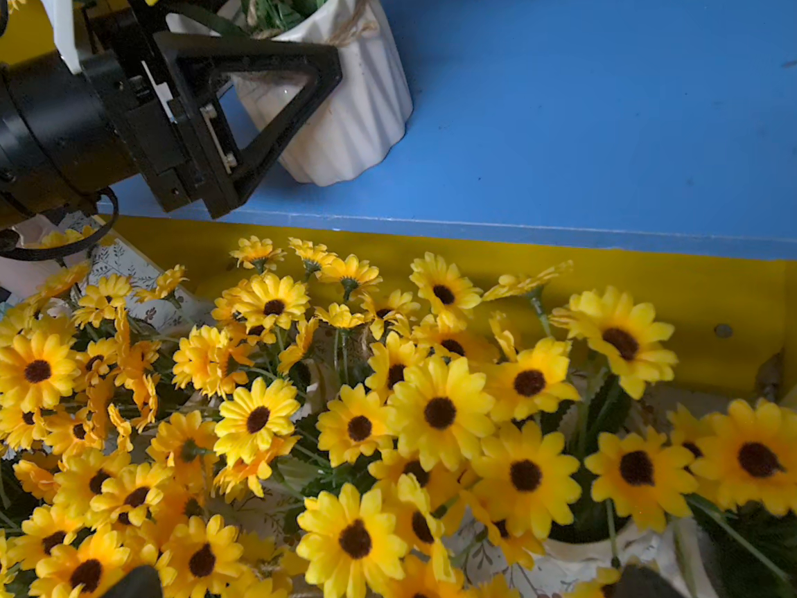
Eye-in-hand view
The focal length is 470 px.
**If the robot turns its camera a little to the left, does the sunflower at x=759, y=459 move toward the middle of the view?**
No

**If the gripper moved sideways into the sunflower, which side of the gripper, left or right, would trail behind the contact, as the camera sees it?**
Left

